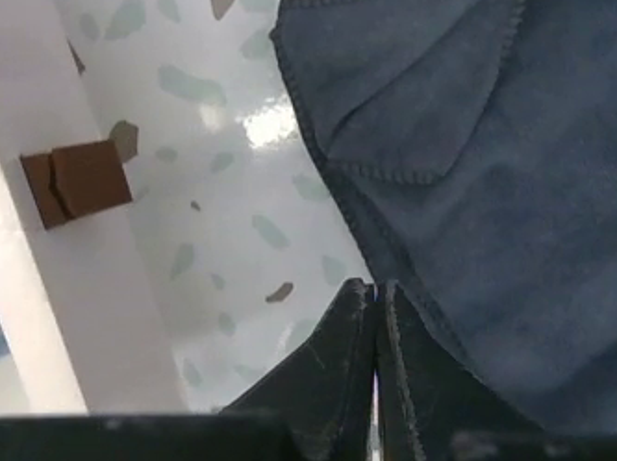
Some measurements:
How far is the spot at (584, 421) from where the picture was taken?
29.2 centimeters
How far would I have to move to get from the spot at (375, 0) to the spot at (249, 137) in a straight line?
8.5 centimeters
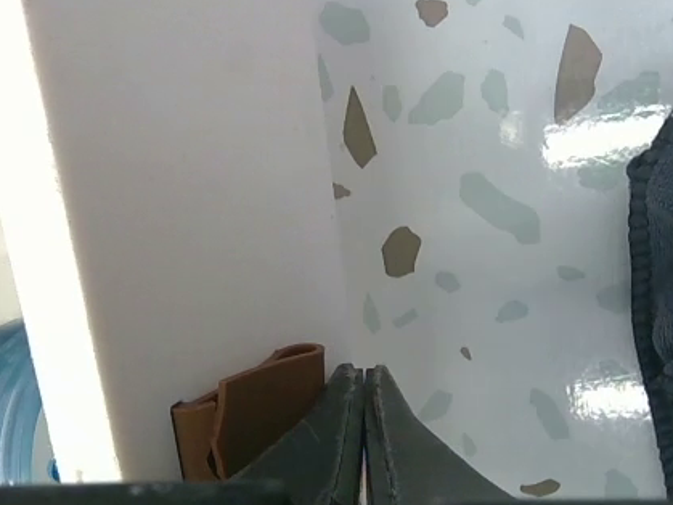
How far is the spot at (355, 402) from where the picture was taken?
11.5 centimeters
How far would I have to move to get from the spot at (529, 190) to the spot at (40, 349) in a straight line?
15.1 centimeters
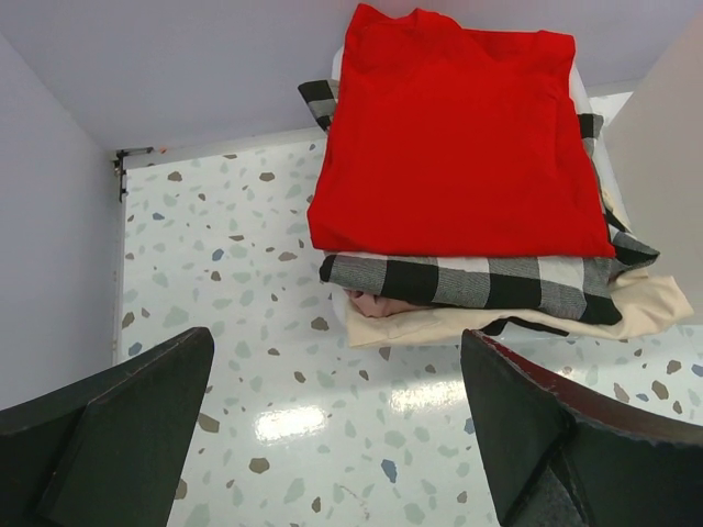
How far is the spot at (196, 237) from where the picture was taken?
50.0 centimeters
How far would I have to move to get from the spot at (452, 35) to the spot at (162, 49) in a straight line?
31.0 centimeters
